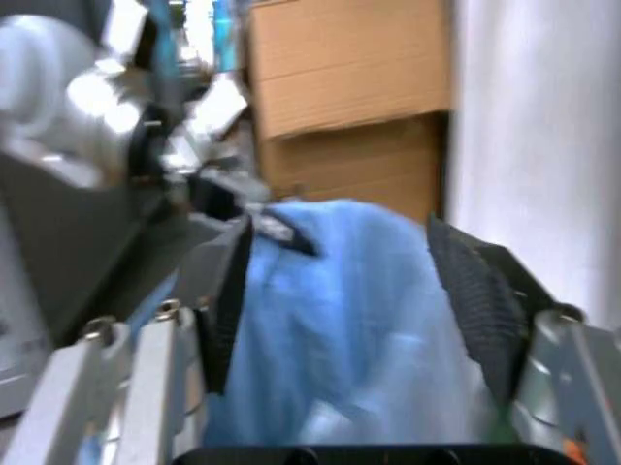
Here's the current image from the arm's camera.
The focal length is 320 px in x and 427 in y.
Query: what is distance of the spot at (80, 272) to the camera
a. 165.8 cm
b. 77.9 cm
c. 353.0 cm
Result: b. 77.9 cm
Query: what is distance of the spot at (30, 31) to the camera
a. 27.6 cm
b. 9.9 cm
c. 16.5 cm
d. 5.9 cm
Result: a. 27.6 cm
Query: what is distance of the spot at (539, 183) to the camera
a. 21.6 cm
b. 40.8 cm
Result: b. 40.8 cm
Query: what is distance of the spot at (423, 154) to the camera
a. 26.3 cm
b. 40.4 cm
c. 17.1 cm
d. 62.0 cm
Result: d. 62.0 cm
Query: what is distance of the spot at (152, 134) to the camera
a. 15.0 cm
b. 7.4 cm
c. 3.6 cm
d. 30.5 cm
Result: d. 30.5 cm
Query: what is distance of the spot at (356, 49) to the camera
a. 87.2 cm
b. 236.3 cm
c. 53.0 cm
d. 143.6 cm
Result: c. 53.0 cm
